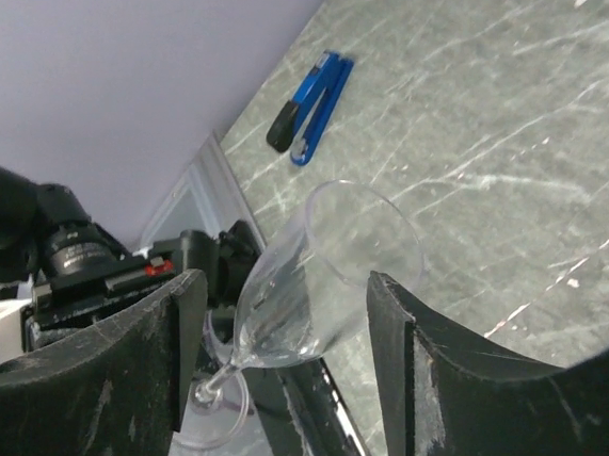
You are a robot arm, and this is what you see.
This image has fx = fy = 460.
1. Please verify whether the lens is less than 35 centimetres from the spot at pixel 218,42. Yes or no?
No.
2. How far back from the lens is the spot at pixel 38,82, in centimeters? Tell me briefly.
61.1 centimetres.
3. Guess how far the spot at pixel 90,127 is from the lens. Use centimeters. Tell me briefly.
Roughly 68.6 centimetres.
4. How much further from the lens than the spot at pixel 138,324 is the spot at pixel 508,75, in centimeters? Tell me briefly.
Estimated 35.1 centimetres.
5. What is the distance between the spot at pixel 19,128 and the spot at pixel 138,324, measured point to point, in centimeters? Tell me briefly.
That's roughly 67.8 centimetres.
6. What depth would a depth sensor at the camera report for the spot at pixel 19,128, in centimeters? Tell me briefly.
It's roughly 64.5 centimetres from the lens.
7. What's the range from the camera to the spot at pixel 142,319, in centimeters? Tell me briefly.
10.0 centimetres from the camera.
